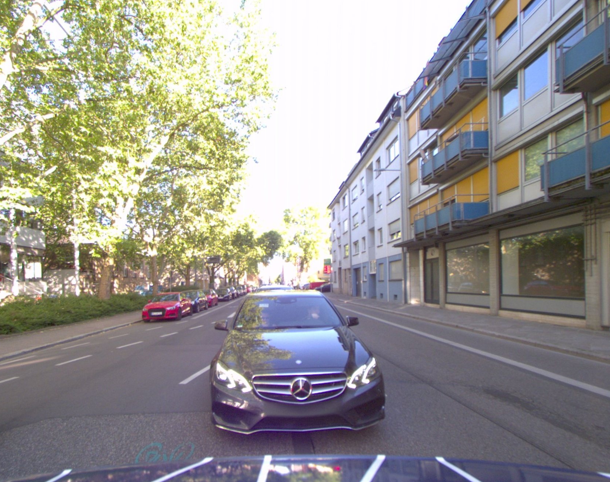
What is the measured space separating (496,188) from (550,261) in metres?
7.05

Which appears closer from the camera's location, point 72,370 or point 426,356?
point 72,370

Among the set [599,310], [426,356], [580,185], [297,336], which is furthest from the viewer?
[599,310]

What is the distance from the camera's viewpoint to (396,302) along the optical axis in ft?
78.5

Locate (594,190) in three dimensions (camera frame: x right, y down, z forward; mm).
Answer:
(6410, -1021, 8551)

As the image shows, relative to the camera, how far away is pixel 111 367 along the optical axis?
6620 millimetres

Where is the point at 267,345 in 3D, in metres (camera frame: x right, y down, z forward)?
(-0.46, 1.24, 3.80)

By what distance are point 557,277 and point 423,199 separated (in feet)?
24.8

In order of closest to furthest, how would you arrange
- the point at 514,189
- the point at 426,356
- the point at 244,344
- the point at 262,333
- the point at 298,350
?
the point at 298,350, the point at 244,344, the point at 262,333, the point at 426,356, the point at 514,189

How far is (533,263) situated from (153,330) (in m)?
18.5

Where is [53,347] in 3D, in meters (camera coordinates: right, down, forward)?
(-7.75, 3.22, 9.10)

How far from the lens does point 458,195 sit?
16.9 metres

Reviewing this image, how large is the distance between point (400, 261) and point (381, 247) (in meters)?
3.86

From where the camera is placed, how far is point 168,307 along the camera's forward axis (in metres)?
15.0

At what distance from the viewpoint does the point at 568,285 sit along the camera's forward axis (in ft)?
59.5

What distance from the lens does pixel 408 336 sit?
1048 centimetres

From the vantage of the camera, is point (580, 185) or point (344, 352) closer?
point (344, 352)

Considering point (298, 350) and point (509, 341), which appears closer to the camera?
point (298, 350)

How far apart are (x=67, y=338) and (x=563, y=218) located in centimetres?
1642

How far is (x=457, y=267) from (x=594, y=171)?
9666mm

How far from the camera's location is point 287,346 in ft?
12.7

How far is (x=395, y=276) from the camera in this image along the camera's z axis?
24617mm

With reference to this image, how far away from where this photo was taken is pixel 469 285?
17.6 metres
